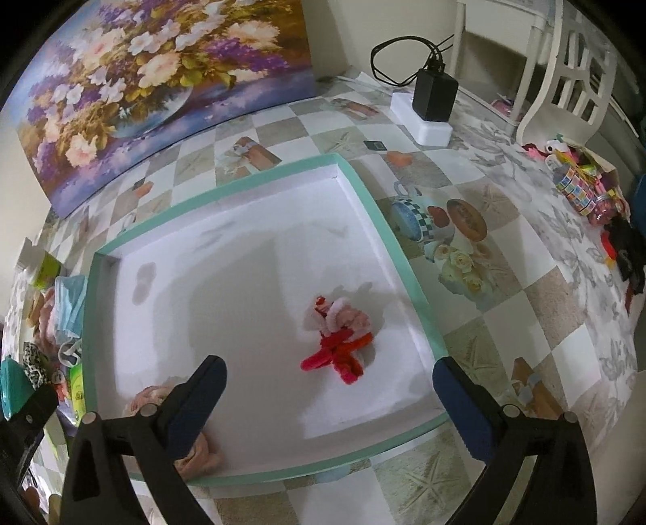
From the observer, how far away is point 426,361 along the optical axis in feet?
0.508

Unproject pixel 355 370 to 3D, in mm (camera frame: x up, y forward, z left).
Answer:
(-52, 143, -17)

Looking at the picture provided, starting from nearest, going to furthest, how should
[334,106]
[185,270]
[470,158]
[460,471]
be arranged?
[460,471] → [185,270] → [470,158] → [334,106]

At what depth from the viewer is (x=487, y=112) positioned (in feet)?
1.087

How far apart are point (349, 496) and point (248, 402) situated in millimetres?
97

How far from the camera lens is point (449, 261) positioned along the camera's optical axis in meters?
0.191

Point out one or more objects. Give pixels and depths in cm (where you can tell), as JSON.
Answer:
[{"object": "power strip", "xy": [431, 133], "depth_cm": 24.7}, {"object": "flower painting", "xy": [162, 81]}, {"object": "pink floral cloth", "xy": [202, 448], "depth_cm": 12.3}]

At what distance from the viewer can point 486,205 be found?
0.711 ft

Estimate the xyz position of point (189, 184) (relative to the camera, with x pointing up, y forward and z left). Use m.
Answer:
(0.120, 0.249, 0.167)

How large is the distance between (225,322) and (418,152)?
10.96 inches

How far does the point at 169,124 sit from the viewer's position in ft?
0.924

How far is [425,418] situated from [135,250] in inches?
12.35

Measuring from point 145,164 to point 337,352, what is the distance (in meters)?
0.419

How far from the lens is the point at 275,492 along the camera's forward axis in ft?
0.404

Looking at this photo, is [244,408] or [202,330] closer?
[244,408]

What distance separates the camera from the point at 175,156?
0.284m

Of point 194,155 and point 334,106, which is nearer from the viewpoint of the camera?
point 194,155

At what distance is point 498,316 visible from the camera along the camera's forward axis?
0.169m
